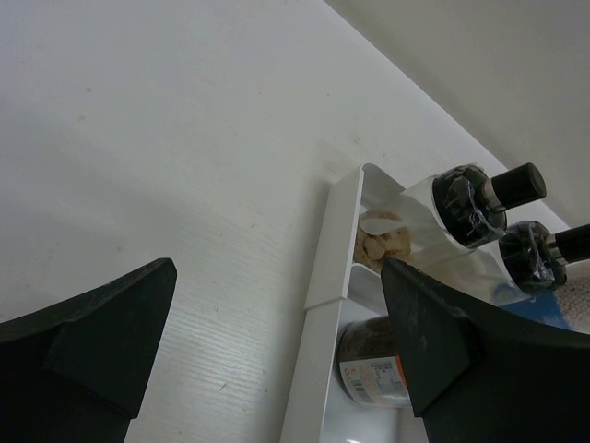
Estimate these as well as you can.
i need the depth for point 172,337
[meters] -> around 0.20 m
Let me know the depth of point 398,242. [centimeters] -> around 28 cm
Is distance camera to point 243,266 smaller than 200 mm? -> no
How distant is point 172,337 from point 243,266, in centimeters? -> around 7 cm
